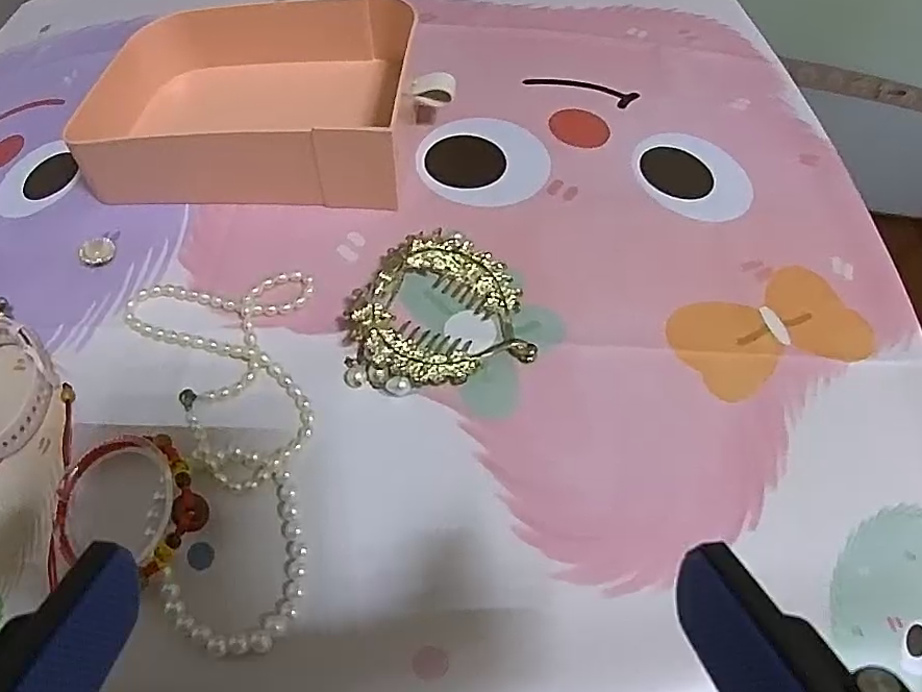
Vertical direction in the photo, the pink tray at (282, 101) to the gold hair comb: down.
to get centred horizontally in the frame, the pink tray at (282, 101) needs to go right.
